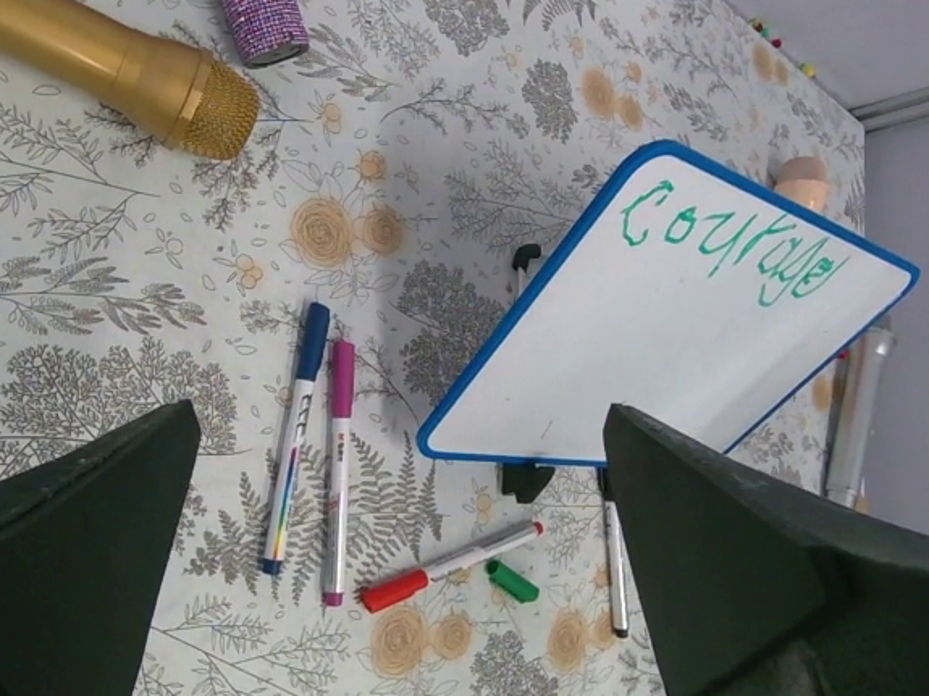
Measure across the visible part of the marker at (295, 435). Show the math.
True span ≈ 14.1 cm
Opposite edges: (269, 574), (320, 304)
Span in the image = √((320 − 269)² + (574 − 304)²) = 275 px
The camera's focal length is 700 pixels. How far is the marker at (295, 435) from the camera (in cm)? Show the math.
Depth = focal length × true span / span in the image = 700 × 14.1 / 275 = 35.9 cm
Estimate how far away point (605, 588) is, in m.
0.510
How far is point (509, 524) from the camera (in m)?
0.458
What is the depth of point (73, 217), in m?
0.315
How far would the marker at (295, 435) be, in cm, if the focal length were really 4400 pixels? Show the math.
Depth = focal length × true span / span in the image = 4400 × 14.1 / 275 = 225.6 cm
